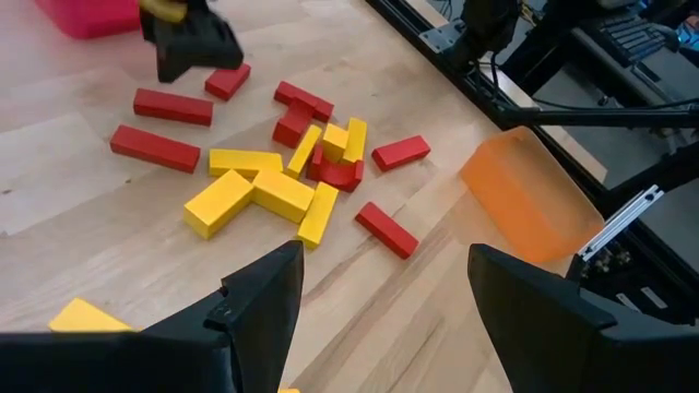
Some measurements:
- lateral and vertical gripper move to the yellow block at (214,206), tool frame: left: 136 millimetres and down: 60 millimetres
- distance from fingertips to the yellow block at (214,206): 251 millimetres
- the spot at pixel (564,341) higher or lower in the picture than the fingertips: lower
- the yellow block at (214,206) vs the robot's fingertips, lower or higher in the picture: higher
